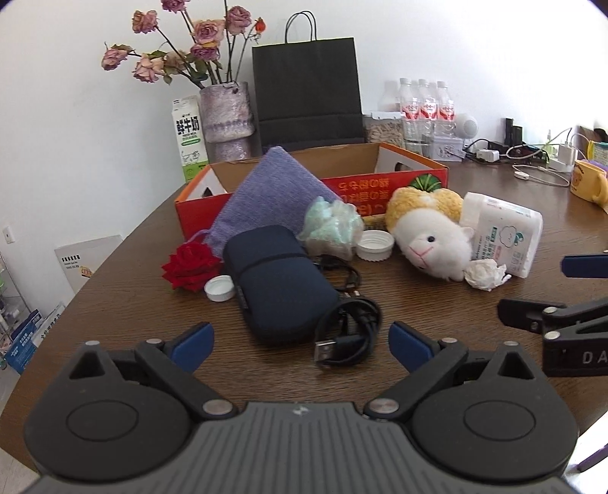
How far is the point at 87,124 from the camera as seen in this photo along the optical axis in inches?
26.71

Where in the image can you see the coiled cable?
[348, 334]

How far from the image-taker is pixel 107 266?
0.341m

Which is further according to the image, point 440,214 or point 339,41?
point 339,41

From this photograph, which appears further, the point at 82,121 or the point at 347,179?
the point at 82,121

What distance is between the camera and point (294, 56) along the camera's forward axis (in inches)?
22.41

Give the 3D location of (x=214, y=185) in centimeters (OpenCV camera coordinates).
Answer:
(-14.8, -11.8, 45.9)

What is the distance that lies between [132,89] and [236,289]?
830mm

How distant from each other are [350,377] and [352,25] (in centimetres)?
84.7

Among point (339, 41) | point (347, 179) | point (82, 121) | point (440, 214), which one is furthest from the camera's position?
point (82, 121)

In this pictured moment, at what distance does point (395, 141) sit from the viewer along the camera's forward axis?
66.9 cm

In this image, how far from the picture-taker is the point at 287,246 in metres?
0.258

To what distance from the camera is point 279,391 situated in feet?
0.536

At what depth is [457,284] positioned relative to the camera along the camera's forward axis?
230 mm

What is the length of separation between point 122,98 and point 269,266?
2.766ft

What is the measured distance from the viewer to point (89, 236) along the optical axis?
0.879 meters

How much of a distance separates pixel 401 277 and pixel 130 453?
0.250 meters

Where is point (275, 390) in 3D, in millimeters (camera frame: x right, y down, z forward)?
(-17, 86, 164)
